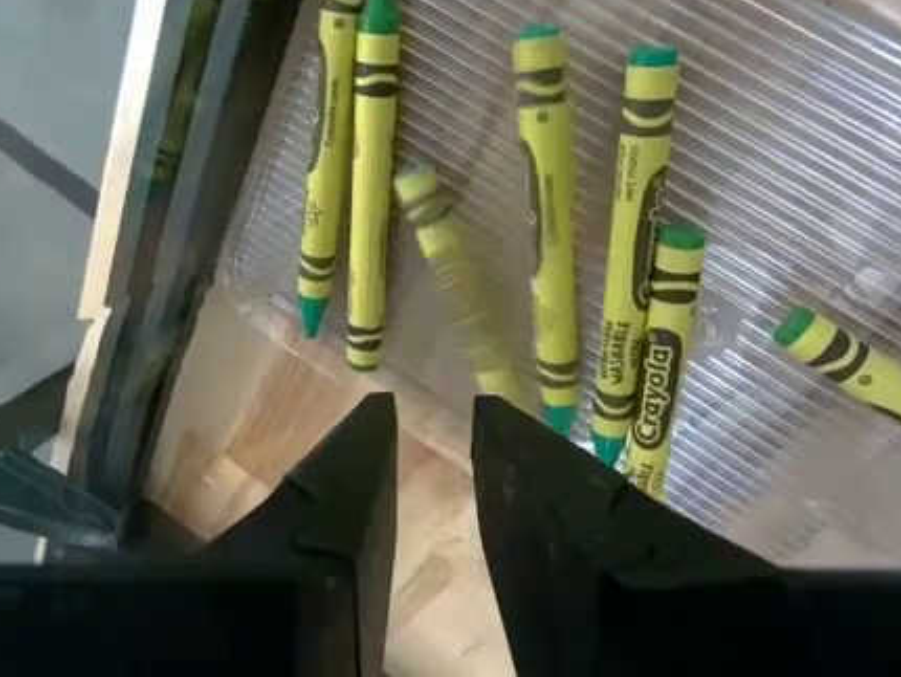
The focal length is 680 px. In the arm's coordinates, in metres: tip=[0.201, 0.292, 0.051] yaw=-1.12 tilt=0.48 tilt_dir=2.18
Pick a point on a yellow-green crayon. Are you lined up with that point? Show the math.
Yellow-green crayon: at (822, 344)
Spot straight below the gripper: (526, 306)
Gap right in the picture ≈ 0.056 m
Gap up in the picture ≈ 0.005 m (as if seen from straight overhead; perspective puts the point's pixel below the landing spot)
Picture right, in the arm's axes = (cos(yaw), sin(yaw)) = (cos(-1.12), sin(-1.12)) = (0.436, -0.900)
Picture up, in the arm's axes = (-sin(yaw), cos(yaw)) = (0.900, 0.436)
Move = gap right · picture right + gap up · picture up = 0.056 · (0.436, -0.900) + 0.005 · (0.900, 0.436) = (0.029, -0.048) m
Goal = tip + move = (0.201, 0.292) + (0.029, -0.048) = (0.230, 0.244) m
Length of the move = √(0.029² + (-0.048)²) = 0.056 m
Lined up (within 0.02 m)? 0.056 ≥ 0.02, so no
